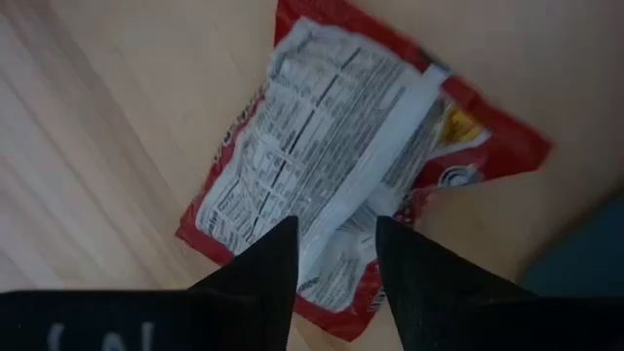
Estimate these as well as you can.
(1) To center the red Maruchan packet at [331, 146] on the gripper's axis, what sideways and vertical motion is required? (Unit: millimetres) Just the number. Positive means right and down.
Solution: -3, -26
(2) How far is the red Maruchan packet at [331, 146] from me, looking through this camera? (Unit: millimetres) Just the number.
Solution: 119
